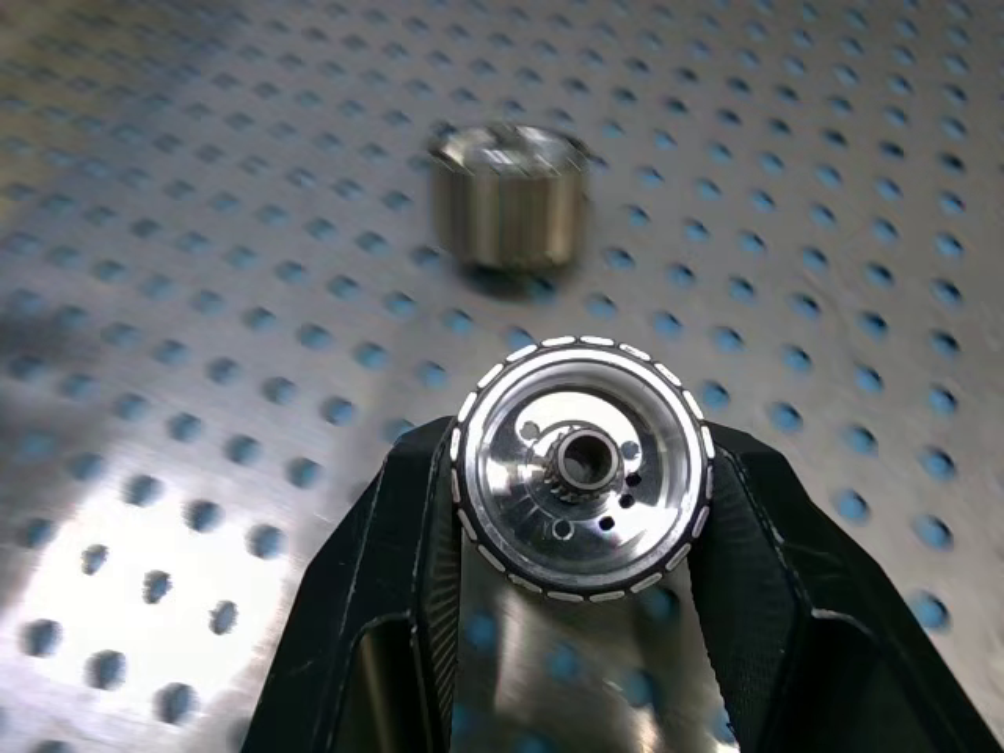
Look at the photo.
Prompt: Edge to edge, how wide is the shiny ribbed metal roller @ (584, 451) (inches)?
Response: 1.4in

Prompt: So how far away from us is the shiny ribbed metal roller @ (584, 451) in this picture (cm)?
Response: 8.7cm

